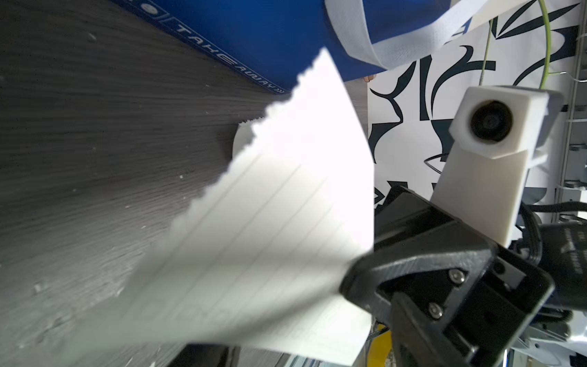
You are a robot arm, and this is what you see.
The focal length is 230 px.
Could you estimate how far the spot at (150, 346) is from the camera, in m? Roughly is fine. ~0.16 m
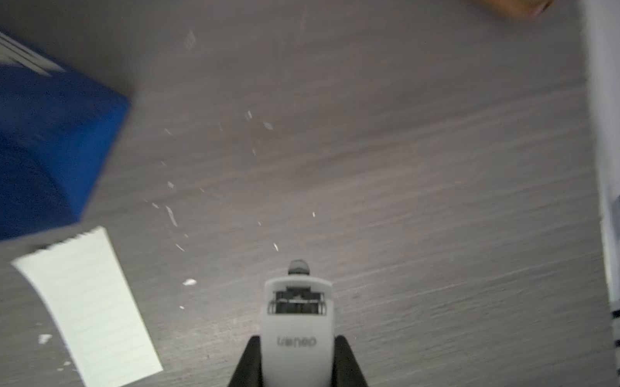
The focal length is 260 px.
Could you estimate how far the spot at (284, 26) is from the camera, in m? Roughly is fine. ~0.21 m
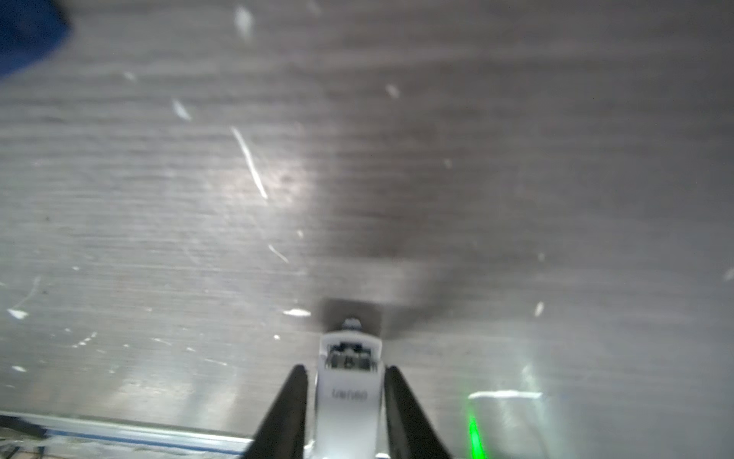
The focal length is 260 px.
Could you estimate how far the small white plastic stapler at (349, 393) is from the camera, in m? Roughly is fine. ~0.08 m
